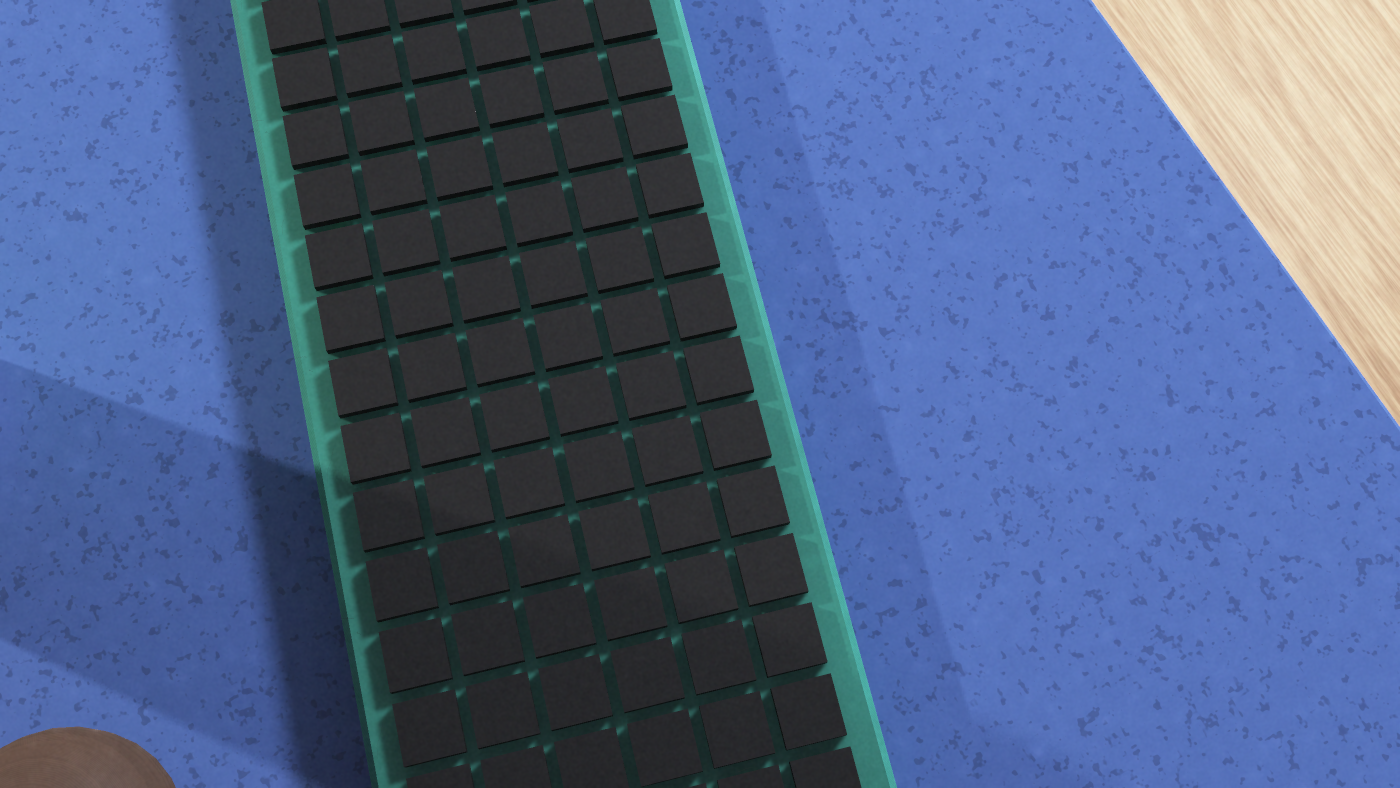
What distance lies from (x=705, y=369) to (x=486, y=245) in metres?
0.071

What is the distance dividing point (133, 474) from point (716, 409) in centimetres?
16.2

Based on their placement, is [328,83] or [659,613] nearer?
[659,613]

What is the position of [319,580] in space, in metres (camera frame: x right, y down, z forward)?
(-0.103, 0.051, 0.422)

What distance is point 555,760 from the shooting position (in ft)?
1.297

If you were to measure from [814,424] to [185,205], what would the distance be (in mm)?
194

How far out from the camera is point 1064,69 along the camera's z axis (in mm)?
473

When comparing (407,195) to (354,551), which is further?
(407,195)

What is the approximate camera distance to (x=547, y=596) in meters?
0.405

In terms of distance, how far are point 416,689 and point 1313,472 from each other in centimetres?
25.5

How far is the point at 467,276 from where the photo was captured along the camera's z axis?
43.1cm

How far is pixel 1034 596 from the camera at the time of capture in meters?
0.425

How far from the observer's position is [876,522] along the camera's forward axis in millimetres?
430

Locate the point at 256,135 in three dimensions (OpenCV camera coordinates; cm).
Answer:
(-12.8, -7.4, 44.7)

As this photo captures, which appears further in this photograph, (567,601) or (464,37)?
(464,37)

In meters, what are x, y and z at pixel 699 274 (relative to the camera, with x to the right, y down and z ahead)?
(0.000, -0.034, 0.436)

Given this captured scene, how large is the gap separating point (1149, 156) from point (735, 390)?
0.491ft

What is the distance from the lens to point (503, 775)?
1.282 ft

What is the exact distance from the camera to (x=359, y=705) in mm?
399

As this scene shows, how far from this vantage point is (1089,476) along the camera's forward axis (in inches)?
17.13

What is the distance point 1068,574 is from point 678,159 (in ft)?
0.523
